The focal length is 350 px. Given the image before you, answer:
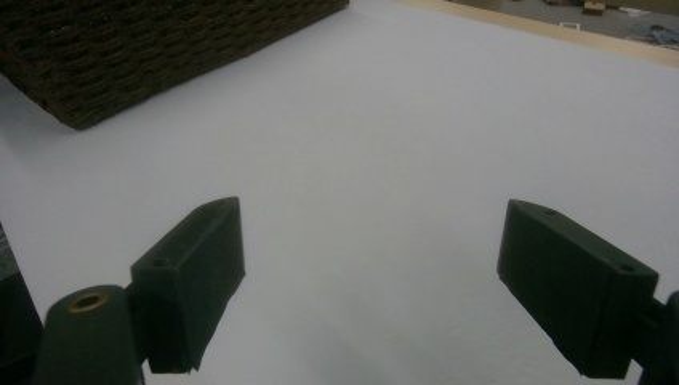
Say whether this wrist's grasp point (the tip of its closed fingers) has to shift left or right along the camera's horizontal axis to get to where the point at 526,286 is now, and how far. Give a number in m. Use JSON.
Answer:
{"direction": "right", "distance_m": 0.038}

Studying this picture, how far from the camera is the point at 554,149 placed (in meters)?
0.257

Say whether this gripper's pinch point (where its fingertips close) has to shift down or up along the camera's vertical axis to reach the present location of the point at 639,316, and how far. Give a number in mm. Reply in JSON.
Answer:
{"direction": "down", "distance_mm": 17}

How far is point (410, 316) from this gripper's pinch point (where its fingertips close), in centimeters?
9.2

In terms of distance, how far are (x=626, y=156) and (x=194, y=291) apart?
298mm

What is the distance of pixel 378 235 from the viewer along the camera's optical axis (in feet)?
0.705

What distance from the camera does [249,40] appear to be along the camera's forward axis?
0.386m

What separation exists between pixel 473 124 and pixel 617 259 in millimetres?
234

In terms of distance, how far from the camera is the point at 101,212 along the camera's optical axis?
0.241m

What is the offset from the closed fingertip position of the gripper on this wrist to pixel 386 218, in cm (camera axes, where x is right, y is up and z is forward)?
(2.2, -1.0, 11.0)

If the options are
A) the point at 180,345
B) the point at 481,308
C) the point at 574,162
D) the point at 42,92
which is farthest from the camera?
the point at 42,92

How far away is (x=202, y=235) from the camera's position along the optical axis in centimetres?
7.6

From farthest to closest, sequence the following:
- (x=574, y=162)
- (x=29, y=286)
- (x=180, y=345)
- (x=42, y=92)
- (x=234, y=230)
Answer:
1. (x=42, y=92)
2. (x=574, y=162)
3. (x=29, y=286)
4. (x=234, y=230)
5. (x=180, y=345)

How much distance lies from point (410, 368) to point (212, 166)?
7.74 inches

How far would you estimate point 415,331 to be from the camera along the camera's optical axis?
0.173m

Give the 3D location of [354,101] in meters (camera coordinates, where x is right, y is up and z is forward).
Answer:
(0.014, 0.082, 0.317)

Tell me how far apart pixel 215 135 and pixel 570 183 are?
27.1cm

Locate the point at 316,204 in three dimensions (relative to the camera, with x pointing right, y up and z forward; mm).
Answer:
(-15, -8, 235)

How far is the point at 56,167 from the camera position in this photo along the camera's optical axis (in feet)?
0.906

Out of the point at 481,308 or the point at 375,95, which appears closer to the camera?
the point at 481,308

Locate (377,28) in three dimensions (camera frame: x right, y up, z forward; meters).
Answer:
(0.047, 0.202, 0.427)

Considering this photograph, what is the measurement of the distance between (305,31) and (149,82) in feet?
0.646

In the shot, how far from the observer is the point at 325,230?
0.220 m

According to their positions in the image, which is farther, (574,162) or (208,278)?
(574,162)

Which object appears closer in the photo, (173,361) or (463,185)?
(173,361)

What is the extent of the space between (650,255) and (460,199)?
105mm

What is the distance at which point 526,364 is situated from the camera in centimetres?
15.9
